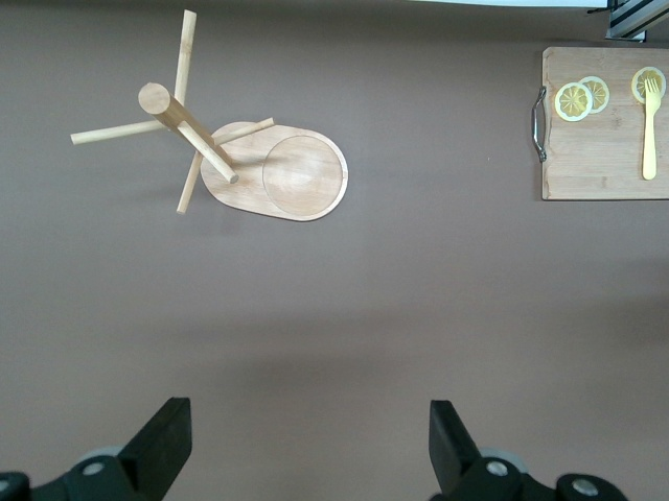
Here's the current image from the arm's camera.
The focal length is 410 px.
Query: Please report the distance between the lens and point x=283, y=105. Answer in millimetres.
Result: About 608 millimetres from the camera.
Query: Estimate the distance between the camera and point x=637, y=171. Answer in millimetres.
Result: Maybe 654 millimetres.
Query: At which pixel can you see a rack, and how far away, in millimetres?
Result: x=277, y=172, 606 millimetres
